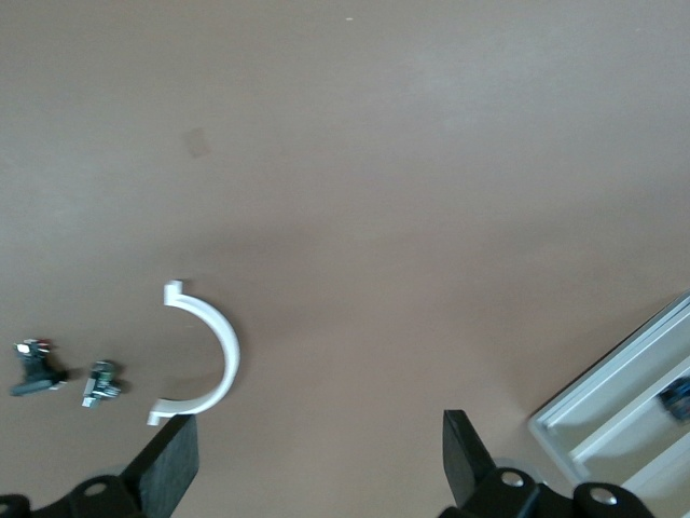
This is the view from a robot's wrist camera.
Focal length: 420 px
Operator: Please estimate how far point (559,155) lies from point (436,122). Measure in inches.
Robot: approx. 6.1 inches
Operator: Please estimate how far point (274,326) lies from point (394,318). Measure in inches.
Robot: approx. 6.0 inches
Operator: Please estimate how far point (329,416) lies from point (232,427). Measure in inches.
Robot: approx. 5.2 inches
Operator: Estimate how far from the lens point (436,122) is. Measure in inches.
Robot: approx. 18.8 inches
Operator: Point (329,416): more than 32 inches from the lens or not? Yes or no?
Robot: no
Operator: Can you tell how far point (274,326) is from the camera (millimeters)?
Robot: approx. 529 millimeters
